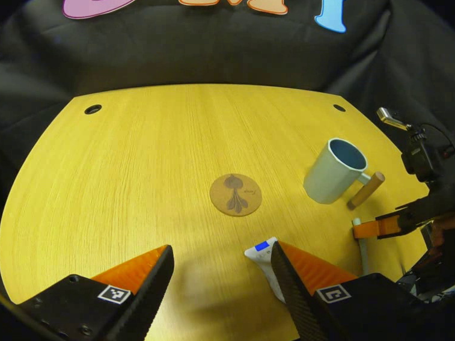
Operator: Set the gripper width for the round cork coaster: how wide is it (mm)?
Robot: About 73 mm, judging by the image.
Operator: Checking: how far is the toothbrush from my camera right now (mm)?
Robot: The camera is 203 mm from the toothbrush.
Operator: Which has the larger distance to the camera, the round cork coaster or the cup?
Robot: It would be the round cork coaster.
